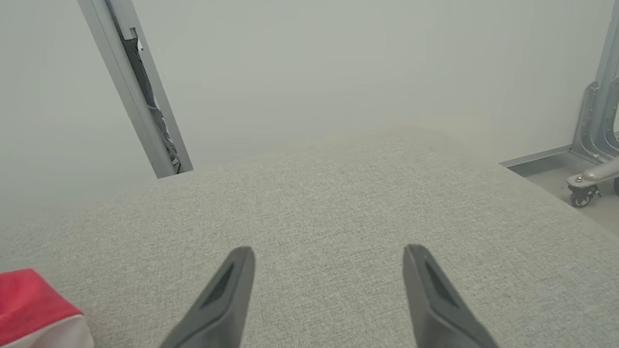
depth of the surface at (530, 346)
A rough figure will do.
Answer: Roughly 0.17 m
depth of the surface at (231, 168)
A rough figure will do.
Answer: Roughly 0.44 m
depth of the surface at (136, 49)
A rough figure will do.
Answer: Roughly 0.65 m
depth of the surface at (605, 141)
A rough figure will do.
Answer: Roughly 0.94 m
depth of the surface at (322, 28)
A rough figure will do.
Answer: Roughly 0.70 m
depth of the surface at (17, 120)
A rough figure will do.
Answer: Roughly 0.63 m
